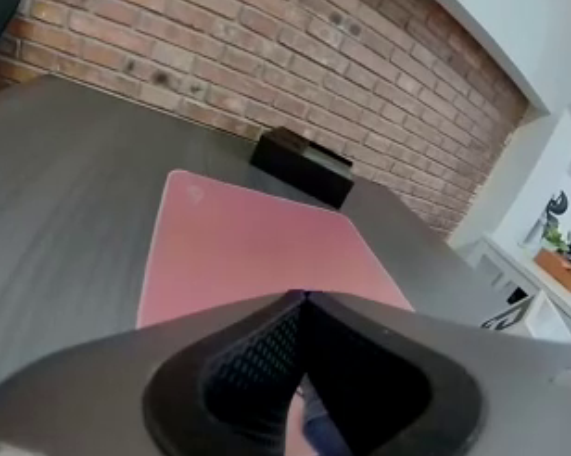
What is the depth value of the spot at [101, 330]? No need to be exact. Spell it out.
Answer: Nine inches.
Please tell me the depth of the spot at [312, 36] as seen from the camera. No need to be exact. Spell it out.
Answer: Twenty-six inches.
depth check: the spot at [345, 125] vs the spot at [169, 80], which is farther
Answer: The spot at [345, 125].
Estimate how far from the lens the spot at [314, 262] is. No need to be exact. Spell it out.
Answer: Eighteen inches.
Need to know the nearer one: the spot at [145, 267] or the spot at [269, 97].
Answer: The spot at [145, 267].
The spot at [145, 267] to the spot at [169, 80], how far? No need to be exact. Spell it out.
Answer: Twenty-two inches.
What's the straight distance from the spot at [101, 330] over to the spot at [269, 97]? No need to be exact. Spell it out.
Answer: Twenty-eight inches.
